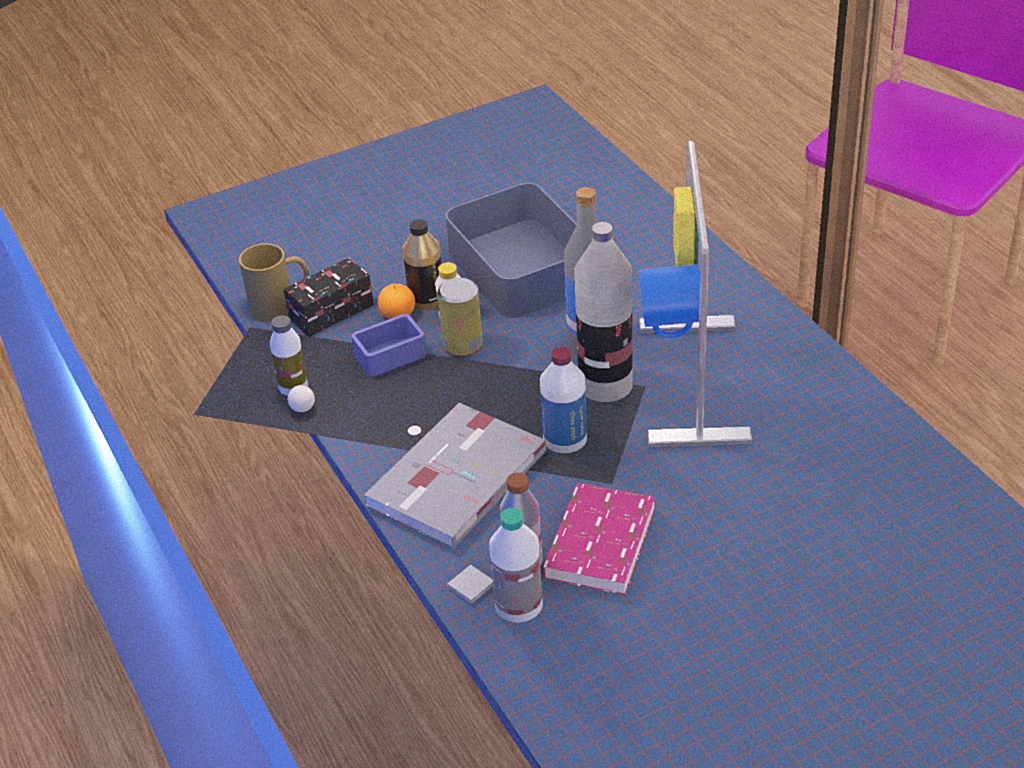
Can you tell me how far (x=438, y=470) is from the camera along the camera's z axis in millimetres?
2451

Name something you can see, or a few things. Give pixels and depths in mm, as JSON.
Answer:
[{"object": "can", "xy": [460, 317], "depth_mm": 2626}]

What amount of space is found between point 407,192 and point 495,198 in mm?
234

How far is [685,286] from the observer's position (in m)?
2.364

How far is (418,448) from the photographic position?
8.170ft

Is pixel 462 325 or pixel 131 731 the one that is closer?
pixel 462 325

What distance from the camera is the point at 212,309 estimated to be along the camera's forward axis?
4.200 m

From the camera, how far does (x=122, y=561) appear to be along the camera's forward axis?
233.5cm

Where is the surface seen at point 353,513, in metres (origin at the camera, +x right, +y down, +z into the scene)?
(-0.356, 0.290, 3.608)

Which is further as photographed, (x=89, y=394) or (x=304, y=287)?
(x=304, y=287)

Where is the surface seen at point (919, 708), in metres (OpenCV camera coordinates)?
(0.532, 0.423, 2.099)

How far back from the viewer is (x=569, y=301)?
261.8cm

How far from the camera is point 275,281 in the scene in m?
2.738

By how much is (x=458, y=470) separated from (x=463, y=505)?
0.076 metres

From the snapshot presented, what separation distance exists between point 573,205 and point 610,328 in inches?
22.68

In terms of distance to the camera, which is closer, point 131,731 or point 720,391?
point 720,391

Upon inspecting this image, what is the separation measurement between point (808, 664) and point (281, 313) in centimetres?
112.7

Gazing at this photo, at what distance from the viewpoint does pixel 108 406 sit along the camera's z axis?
393.1cm
